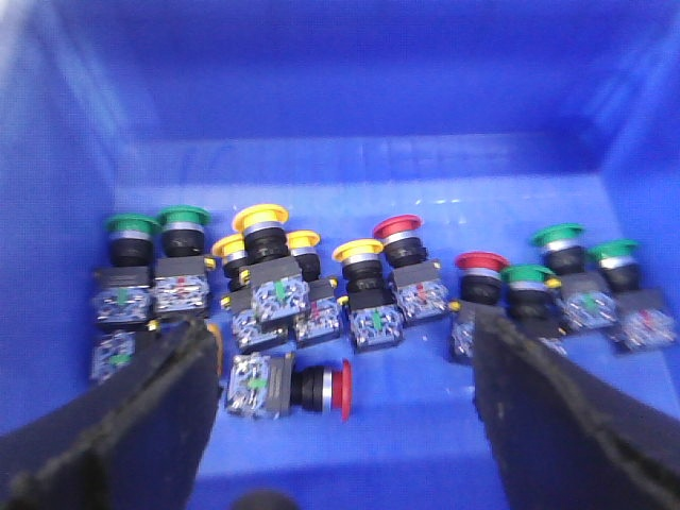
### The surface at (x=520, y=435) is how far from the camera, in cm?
9.5 centimetres.

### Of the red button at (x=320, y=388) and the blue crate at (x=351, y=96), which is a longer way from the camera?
the blue crate

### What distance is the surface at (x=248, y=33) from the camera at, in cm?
The depth is 33.6 centimetres.

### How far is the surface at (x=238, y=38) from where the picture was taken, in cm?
Somewhere near 34.0 centimetres.

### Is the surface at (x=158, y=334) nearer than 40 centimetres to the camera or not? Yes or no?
Yes.

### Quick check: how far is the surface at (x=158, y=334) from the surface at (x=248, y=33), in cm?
Somewhere around 20.1 centimetres.

